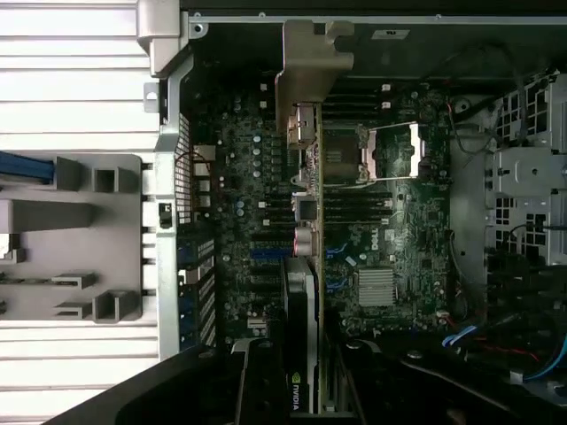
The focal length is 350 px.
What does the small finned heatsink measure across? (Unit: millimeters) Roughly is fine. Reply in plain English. The width of the small finned heatsink is 44 mm.
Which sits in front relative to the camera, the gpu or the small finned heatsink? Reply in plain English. Between the gpu and the small finned heatsink, the one that comes first in depth is the gpu.
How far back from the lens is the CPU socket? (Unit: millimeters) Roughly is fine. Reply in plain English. Along the camera's viewing axis, the CPU socket is 417 mm out.
